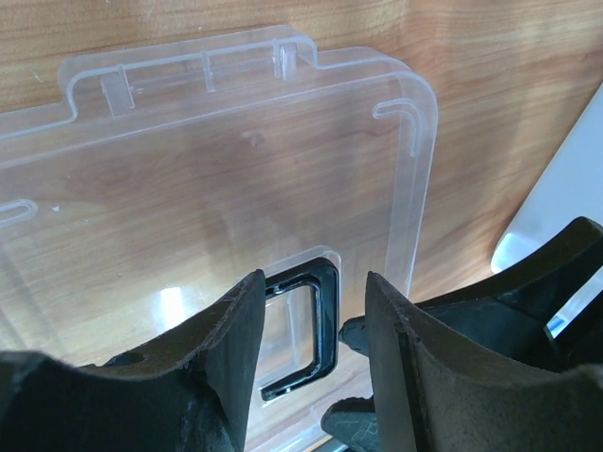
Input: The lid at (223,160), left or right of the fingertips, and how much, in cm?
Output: 3.0 cm to the left.
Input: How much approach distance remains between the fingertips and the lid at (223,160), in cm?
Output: About 2.7 cm.
